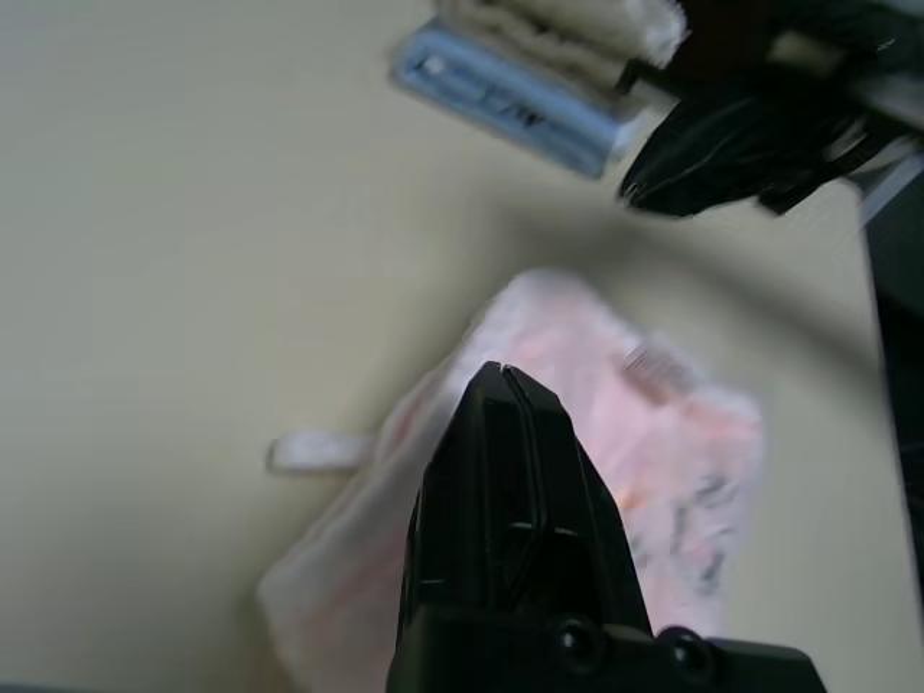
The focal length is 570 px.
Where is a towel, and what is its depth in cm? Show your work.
Location: (456, 72)
Edge pixels: (403, 52), (624, 150)
Size in pixels = √((624 - 403)² + (150 - 52)²) = 242 px
Real size ≈ 14.7 cm
Depth = focal length · real size / size in pixels = 570 · 14.7 / 242 = 34.6 cm
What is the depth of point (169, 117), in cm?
27.6
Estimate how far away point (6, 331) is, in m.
0.19
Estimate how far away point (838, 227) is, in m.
0.44
